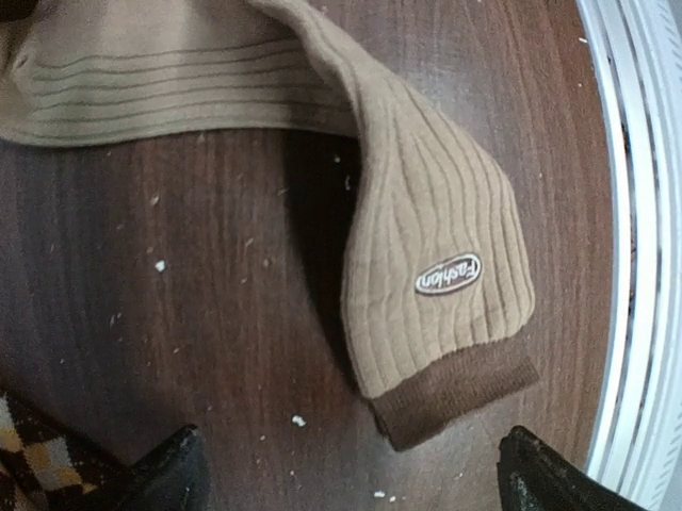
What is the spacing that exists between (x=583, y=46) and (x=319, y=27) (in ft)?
0.53

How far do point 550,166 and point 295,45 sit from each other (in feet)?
0.38

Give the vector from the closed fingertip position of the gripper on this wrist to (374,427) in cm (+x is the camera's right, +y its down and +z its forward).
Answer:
(0.8, 0.8, 3.4)

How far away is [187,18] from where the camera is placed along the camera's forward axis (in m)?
0.10

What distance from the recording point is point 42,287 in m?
0.10

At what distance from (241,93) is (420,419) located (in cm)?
13.3

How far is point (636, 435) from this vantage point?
163 mm

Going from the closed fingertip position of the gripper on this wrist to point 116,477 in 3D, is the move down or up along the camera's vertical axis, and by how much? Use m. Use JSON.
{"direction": "down", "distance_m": 0.029}

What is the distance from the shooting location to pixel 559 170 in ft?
0.45

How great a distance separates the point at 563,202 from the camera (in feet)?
0.46

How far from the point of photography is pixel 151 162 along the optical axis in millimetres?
106

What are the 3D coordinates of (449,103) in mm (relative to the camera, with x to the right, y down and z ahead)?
(38, -63, 126)

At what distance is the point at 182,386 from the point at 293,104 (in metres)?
0.10

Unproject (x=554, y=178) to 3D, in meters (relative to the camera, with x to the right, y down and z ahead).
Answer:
(0.090, -0.039, 0.137)

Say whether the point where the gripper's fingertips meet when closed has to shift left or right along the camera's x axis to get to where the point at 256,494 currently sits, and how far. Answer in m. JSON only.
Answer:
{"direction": "left", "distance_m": 0.038}

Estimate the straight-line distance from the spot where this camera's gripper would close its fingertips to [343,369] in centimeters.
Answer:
3.4

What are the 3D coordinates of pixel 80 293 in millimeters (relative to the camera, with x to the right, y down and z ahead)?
(-96, 10, 102)

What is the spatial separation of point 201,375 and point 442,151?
109 mm

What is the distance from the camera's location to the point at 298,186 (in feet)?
0.38

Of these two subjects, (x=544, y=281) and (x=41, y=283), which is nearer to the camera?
(x=41, y=283)

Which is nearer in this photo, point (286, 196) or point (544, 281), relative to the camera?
point (286, 196)

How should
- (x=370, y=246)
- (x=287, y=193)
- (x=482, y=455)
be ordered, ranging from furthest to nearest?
(x=482, y=455) > (x=287, y=193) > (x=370, y=246)

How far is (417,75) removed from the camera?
122 mm

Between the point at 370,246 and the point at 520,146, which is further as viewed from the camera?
the point at 520,146

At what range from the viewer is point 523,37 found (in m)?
0.13

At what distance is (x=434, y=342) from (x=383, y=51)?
0.364 feet

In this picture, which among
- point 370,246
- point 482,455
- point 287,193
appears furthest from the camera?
point 482,455
